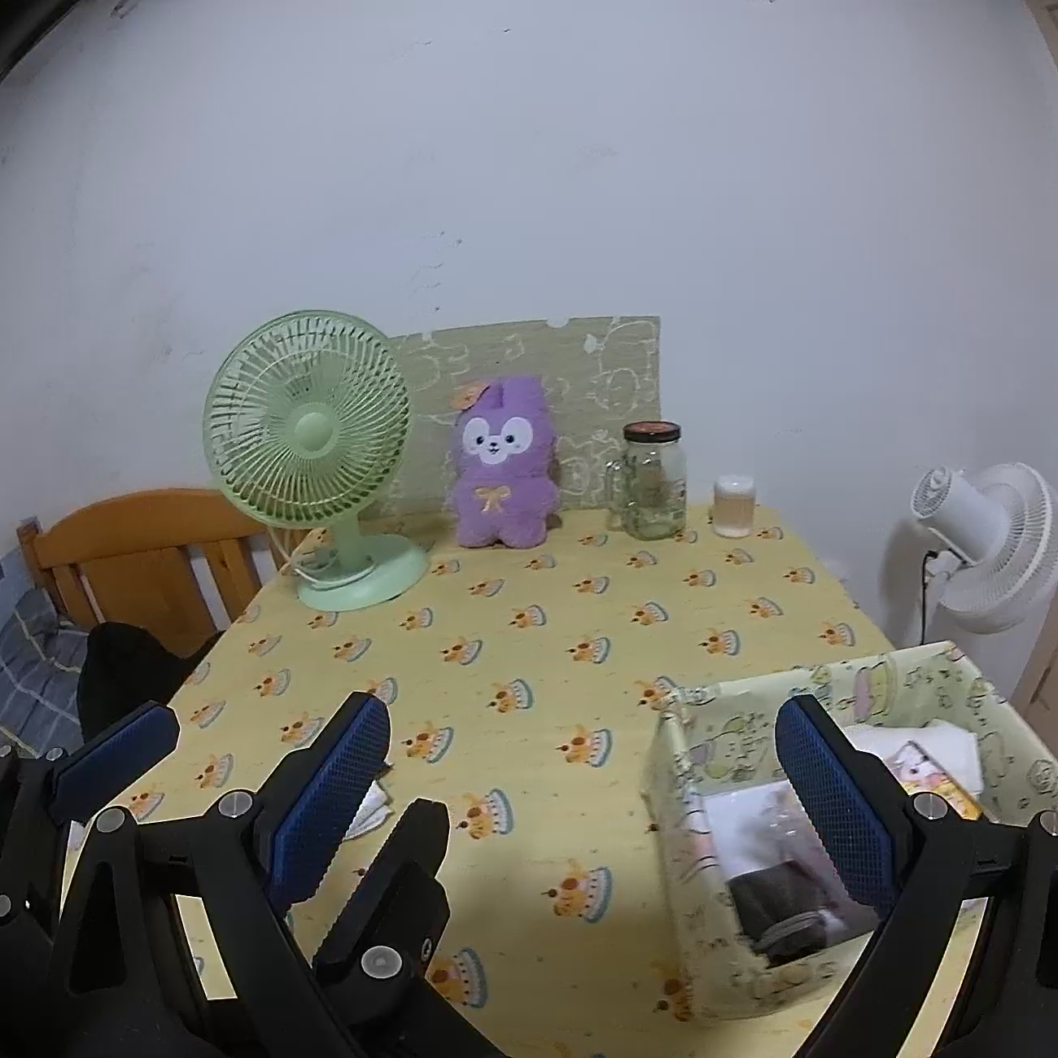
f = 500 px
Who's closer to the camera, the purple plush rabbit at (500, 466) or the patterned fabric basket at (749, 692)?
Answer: I'd say the patterned fabric basket.
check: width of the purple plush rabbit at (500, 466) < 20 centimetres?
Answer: Yes.
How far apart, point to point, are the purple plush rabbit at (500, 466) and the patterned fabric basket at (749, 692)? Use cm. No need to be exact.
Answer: My estimate is 45 centimetres.
